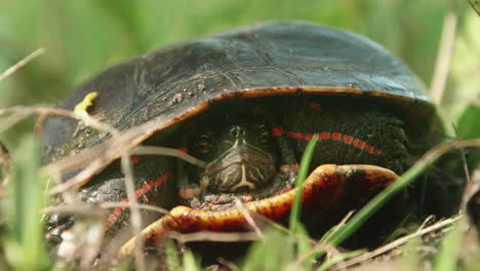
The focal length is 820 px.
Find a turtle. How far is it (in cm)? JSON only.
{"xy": [248, 123], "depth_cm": 21.9}
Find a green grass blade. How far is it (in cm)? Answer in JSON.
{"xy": [388, 194], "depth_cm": 18.3}
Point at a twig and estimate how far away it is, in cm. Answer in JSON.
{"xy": [213, 236], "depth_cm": 20.1}
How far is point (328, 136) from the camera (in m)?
0.22
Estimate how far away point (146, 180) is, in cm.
21.6
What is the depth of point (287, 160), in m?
0.22
